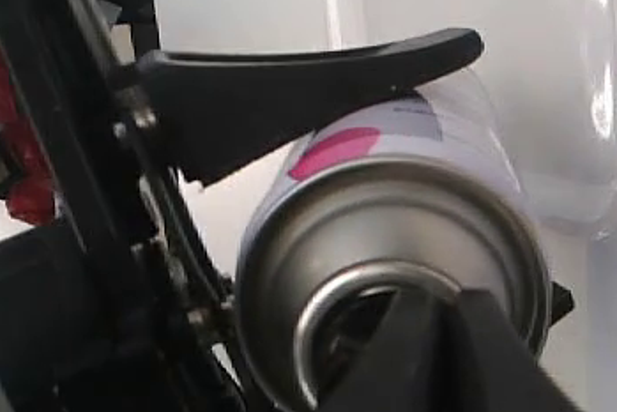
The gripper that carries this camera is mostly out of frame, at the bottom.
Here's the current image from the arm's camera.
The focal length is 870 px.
- Am I supposed to move up or down in my camera frame to point at the can?
= up
- How far in the gripper's pointing direction does the can lie beyond the fingertips in cm? Number only.
= 2.6
